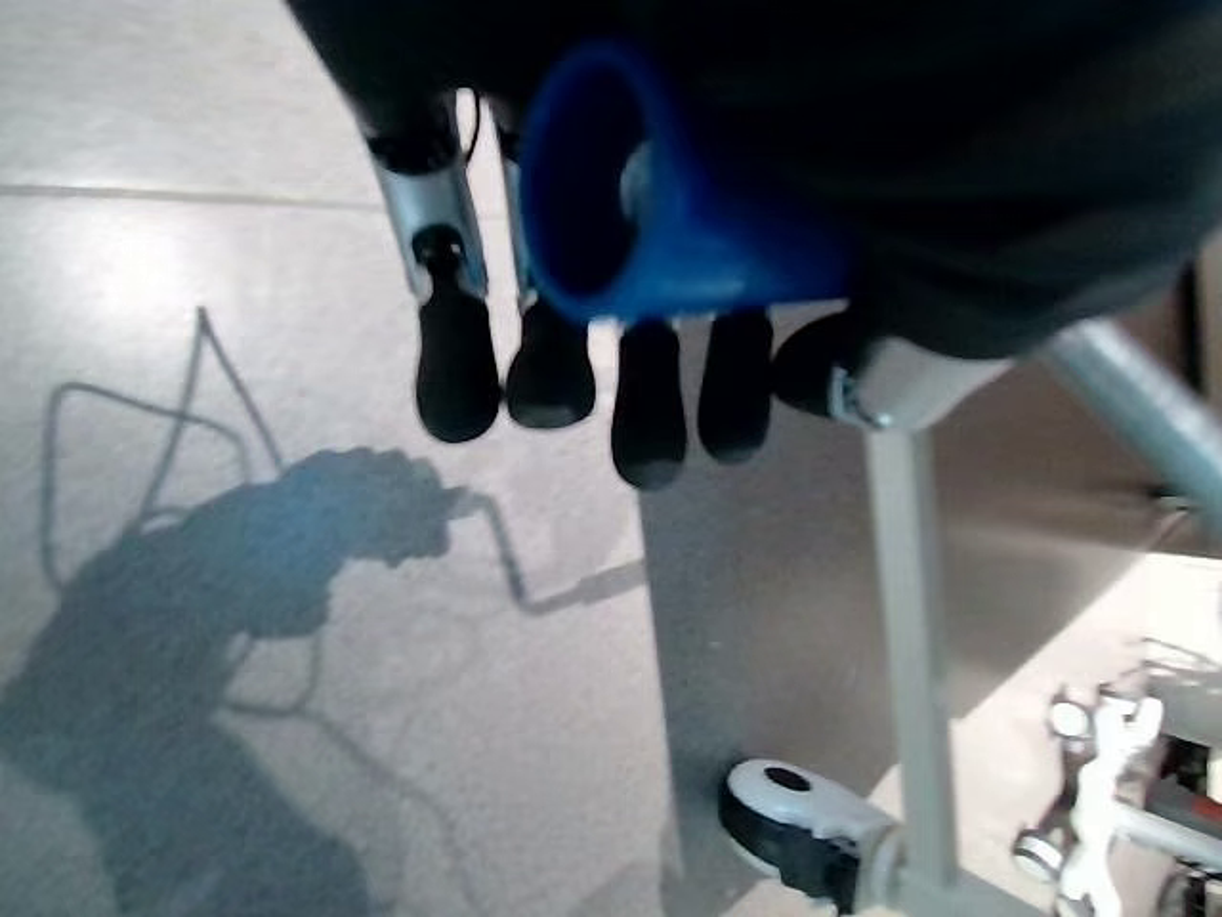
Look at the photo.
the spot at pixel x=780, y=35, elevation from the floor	39 cm.
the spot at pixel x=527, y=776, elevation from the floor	0 cm.
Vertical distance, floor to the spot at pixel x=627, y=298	36 cm.
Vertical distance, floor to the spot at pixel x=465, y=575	0 cm.
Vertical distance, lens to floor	43 cm.
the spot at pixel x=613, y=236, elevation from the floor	36 cm.
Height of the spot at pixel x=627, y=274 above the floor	36 cm.
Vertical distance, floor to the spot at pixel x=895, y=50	40 cm.
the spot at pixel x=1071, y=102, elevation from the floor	41 cm.
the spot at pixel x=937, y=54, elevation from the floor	40 cm.
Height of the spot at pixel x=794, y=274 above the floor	37 cm.
